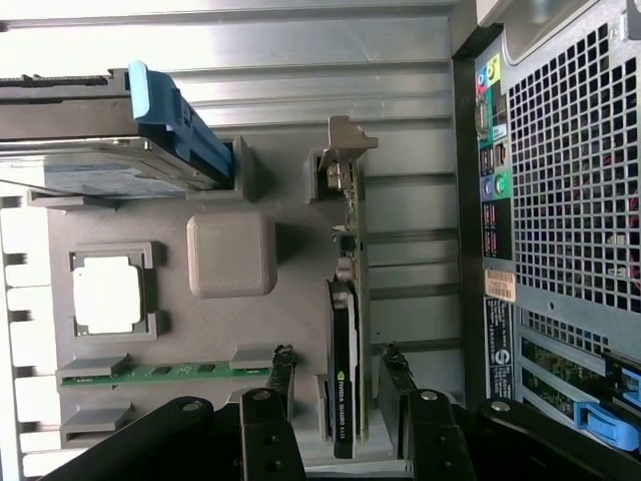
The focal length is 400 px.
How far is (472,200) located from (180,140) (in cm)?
19.4

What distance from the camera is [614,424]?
0.149 metres

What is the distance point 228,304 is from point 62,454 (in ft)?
0.539

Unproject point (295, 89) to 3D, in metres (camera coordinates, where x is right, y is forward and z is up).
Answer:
(-0.017, 0.275, 0.108)

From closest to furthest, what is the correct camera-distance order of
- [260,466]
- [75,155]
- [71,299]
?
[260,466] < [75,155] < [71,299]

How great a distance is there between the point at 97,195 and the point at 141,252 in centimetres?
4.4

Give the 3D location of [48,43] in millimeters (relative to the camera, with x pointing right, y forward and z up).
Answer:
(-188, 270, 140)

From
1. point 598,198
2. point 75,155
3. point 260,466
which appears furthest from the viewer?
point 598,198

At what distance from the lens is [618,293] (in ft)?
0.493

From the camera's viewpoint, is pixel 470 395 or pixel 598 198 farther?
pixel 470 395

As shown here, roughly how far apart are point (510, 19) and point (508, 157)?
7.4cm

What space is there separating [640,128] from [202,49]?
10.03 inches

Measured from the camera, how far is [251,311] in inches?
10.74

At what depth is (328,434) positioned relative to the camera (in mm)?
231

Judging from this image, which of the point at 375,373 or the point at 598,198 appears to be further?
the point at 375,373

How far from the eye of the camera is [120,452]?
79 mm

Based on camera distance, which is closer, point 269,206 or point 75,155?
point 75,155

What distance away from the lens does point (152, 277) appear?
267mm

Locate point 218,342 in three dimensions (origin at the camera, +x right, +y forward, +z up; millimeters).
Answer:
(-70, 273, -67)

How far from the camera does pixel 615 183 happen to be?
0.149 meters

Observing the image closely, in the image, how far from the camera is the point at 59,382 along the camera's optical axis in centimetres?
24.4

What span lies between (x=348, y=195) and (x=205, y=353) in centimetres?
15.3

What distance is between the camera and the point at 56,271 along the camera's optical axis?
267 millimetres
